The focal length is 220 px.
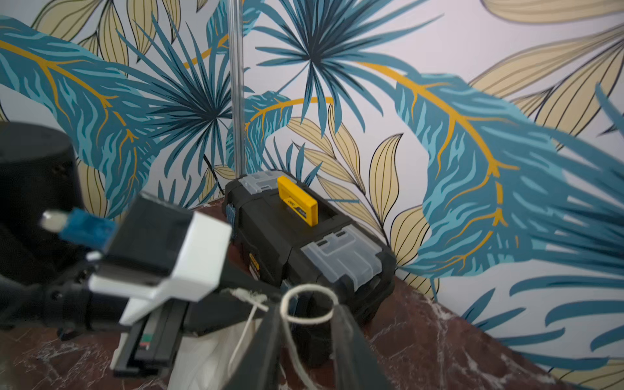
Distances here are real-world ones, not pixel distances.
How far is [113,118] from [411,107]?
2.388 feet

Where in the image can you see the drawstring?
[309, 286]

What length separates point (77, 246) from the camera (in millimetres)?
155

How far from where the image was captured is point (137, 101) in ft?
1.919

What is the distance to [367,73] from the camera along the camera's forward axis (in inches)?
20.32

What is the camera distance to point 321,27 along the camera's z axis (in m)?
0.551

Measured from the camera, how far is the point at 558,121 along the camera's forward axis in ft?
1.163

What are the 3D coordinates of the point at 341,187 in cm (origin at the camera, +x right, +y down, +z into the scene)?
(10.3, -1.1, 64.6)

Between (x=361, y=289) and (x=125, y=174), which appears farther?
(x=125, y=174)

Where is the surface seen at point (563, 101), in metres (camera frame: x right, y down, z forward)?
(0.407, -0.133, 0.347)

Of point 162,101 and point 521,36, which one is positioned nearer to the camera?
point 521,36

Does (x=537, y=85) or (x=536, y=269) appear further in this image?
(x=536, y=269)

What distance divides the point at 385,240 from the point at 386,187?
0.141 meters

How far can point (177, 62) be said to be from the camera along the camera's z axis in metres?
0.625

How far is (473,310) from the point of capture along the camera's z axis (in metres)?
0.510

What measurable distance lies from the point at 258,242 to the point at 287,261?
0.100 meters

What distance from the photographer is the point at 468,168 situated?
17.55 inches

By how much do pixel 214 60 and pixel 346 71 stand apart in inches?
17.33
